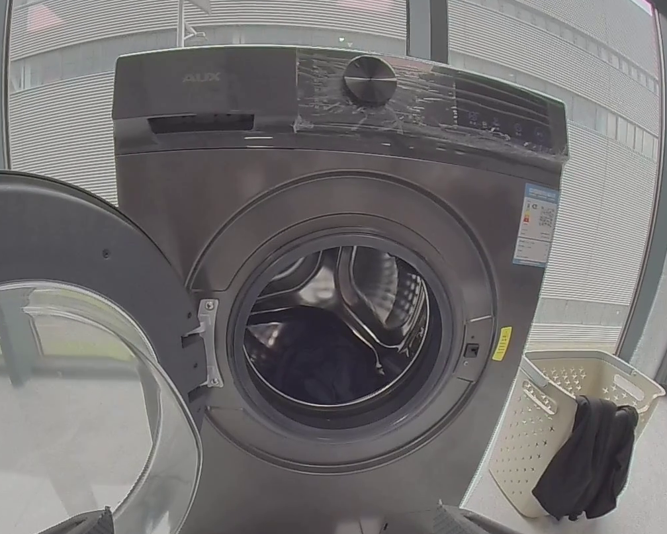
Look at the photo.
Along the camera's viewing axis, the spot at pixel column 73, row 197 is 22.9 centimetres out.
The extra depth of the spot at pixel column 530, row 460 over the spot at pixel column 141, row 188 is 32.0 centimetres.
Checking the spot at pixel column 381, row 511 against the spot at pixel column 414, row 109, the farther from the camera turns out to be the spot at pixel column 381, row 511.
